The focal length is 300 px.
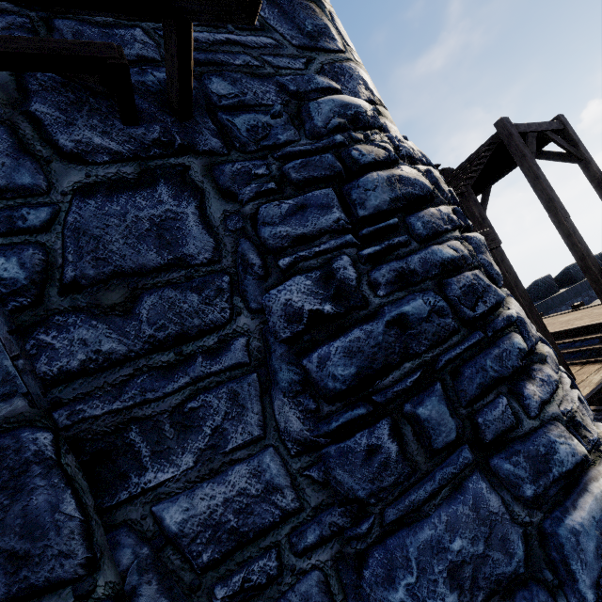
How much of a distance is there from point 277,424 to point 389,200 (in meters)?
1.70

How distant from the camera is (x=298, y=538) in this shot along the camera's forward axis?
60.7 inches

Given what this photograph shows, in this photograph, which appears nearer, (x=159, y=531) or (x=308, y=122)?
(x=159, y=531)

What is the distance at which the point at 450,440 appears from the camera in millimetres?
1776

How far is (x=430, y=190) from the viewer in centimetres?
239

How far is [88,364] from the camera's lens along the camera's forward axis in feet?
4.88

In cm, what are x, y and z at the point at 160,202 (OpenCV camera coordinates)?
(-87, -61, 187)

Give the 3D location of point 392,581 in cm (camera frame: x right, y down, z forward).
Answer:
(46, 141, 151)

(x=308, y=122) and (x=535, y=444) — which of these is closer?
(x=535, y=444)

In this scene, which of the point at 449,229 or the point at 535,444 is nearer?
the point at 535,444

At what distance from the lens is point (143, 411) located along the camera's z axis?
1.50m

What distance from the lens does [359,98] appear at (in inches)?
111

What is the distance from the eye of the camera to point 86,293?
1.58 m

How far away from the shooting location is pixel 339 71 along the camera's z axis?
9.34 ft

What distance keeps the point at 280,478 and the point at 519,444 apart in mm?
1525

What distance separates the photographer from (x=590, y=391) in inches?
227

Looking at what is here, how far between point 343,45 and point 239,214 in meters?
2.35

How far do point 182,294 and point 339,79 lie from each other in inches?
99.4

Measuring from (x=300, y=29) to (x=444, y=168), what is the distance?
8977 millimetres

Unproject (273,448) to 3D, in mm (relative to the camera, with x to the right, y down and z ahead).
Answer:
(-151, 801, 1638)

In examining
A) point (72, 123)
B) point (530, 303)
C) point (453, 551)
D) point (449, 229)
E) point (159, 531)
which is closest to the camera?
point (159, 531)

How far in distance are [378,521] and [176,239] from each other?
1954 mm

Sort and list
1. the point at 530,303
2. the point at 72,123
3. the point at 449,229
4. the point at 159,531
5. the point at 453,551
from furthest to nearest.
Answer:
1. the point at 530,303
2. the point at 449,229
3. the point at 72,123
4. the point at 453,551
5. the point at 159,531
